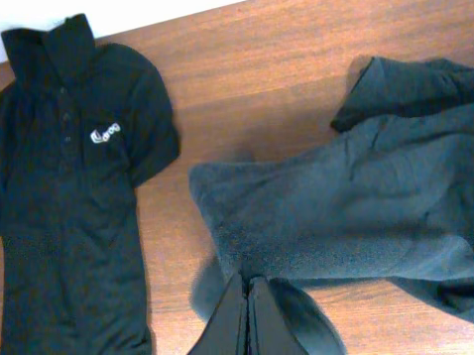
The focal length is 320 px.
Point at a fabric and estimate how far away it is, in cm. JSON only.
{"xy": [423, 202], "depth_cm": 34.2}
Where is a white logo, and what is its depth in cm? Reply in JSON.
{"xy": [97, 137], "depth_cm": 44.7}
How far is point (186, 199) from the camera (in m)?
0.425
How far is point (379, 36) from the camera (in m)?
0.420
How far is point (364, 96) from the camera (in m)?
0.396
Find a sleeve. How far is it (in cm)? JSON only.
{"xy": [153, 135], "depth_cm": 43.4}
